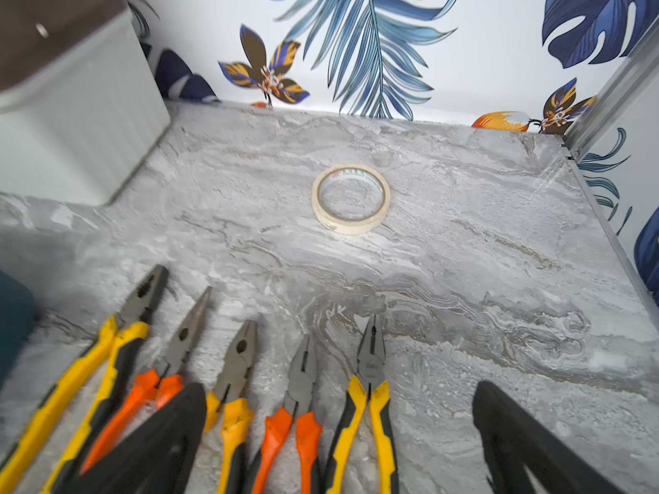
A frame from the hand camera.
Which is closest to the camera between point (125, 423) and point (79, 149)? point (125, 423)
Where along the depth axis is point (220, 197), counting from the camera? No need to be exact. about 35 cm
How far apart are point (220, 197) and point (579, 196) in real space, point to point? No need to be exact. about 47 cm
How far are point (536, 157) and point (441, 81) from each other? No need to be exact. about 18 cm
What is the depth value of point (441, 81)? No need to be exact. about 41 cm
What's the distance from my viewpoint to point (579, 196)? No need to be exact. about 36 cm
